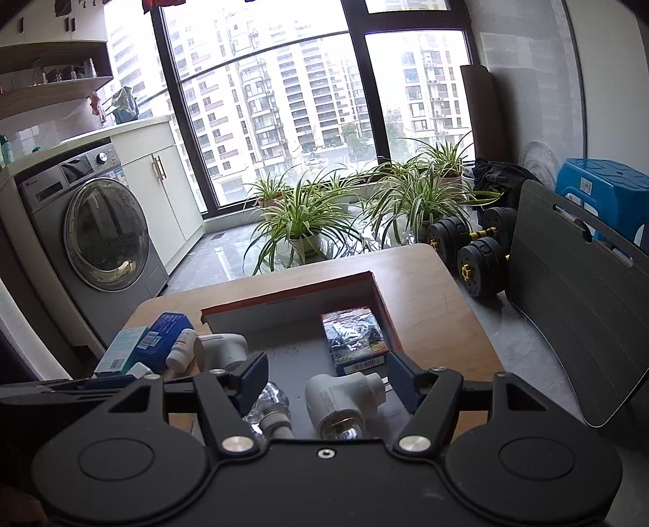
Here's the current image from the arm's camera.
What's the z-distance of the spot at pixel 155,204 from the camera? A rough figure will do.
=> 142 cm
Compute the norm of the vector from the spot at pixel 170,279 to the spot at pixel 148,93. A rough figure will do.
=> 133 cm
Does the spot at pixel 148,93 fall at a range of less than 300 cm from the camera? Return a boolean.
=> true
